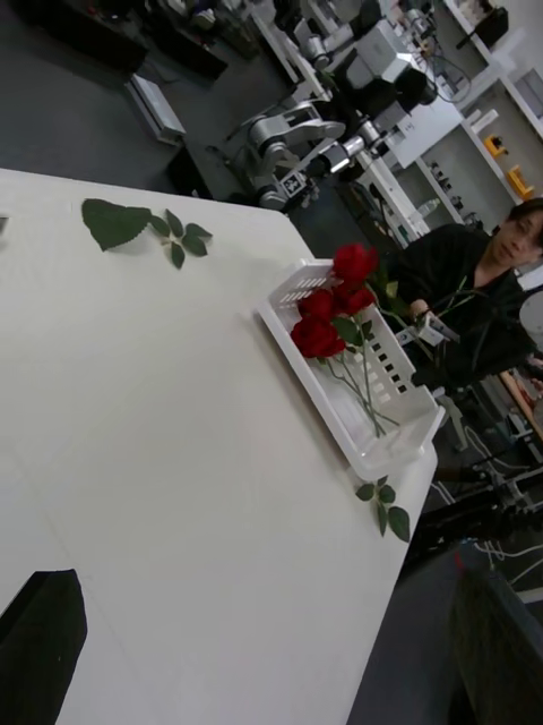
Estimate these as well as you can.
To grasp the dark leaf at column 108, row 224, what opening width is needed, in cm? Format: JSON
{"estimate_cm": 6.9}
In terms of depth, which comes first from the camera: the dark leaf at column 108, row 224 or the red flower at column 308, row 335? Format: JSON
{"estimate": "dark leaf"}
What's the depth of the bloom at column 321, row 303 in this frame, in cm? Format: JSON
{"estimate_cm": 82.7}
